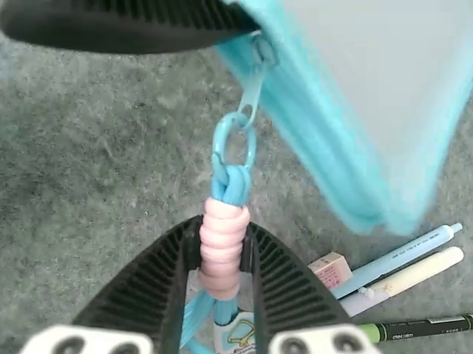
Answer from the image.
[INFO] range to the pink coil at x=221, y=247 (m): 0.119
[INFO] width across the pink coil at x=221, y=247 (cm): 1.5
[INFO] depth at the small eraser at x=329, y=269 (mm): 209
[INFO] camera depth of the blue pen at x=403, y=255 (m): 0.232
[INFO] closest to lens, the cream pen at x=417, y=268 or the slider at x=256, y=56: slider
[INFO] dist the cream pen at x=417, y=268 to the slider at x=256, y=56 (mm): 191
